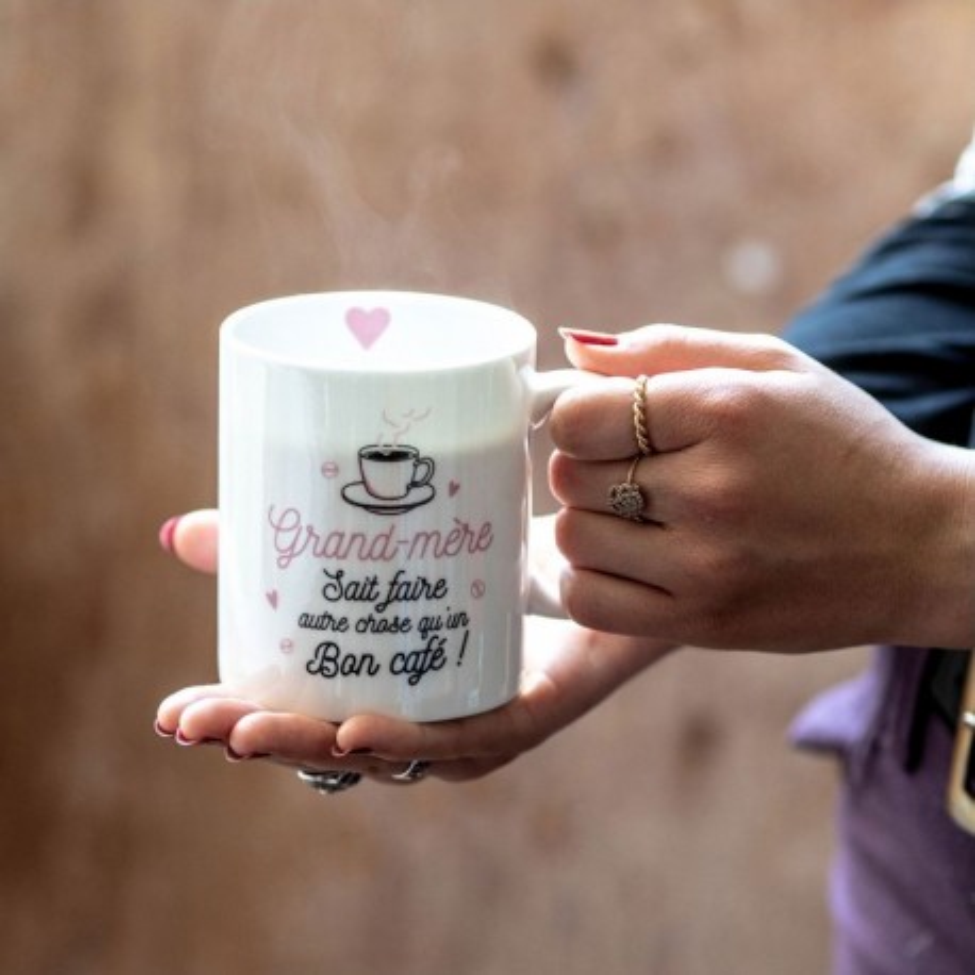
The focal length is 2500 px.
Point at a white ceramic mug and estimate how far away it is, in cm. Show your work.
Location: (377, 501)
Edge pixels: (365, 709), (386, 292)
Span in pixels = sqrt((386 - 365)^2 + (709 - 292)^2) = 418 px
Actual span: about 10.6 cm
Depth = focal length * actual span / span in pixels = 2500 * 10.6 / 418 = 63.4 cm
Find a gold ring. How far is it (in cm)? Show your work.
Location: (629, 494)
Edge pixels: (626, 518), (637, 454)
Span in pixels = sqrt((637 - 626)^2 + (518 - 454)^2) = 65 px
Actual span: about 1.7 cm
Depth = focal length * actual span / span in pixels = 2500 * 1.7 / 65 = 65.4 cm
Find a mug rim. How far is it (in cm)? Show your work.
Location: (371, 301)
Edge pixels: (220, 328), (535, 333)
Span in pixels = sqrt((535 - 220)^2 + (333 - 328)^2) = 315 px
Actual span: about 8.3 cm
Depth = focal length * actual span / span in pixels = 2500 * 8.3 / 315 = 65.9 cm
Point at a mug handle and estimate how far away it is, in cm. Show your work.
Location: (539, 414)
Edge pixels: (541, 614), (554, 369)
Span in pixels = sqrt((554 - 541)^2 + (614 - 369)^2) = 245 px
Actual span: about 6.5 cm
Depth = focal length * actual span / span in pixels = 2500 * 6.5 / 245 = 66.3 cm
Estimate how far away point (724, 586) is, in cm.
65.4
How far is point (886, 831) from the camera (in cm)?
79.1
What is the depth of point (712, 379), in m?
0.641
